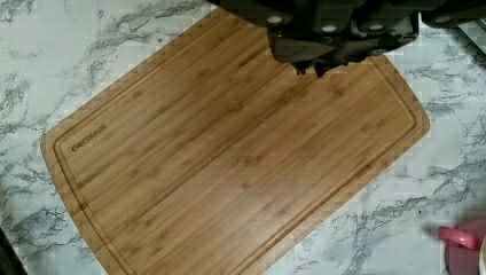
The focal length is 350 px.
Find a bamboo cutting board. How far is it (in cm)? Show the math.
Location: (229, 149)
Endpoints: (162, 48), (302, 239)
Size in the image = sqrt((302 - 162)^2 + (239 - 48)^2) = 237 px
Actual size ≈ 29.4 cm
Depth = focal length * actual size / size in the image = 350 * 29.4 / 237 = 43.4 cm
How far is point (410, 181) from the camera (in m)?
0.427
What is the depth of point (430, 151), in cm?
43.5
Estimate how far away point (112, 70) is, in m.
0.474
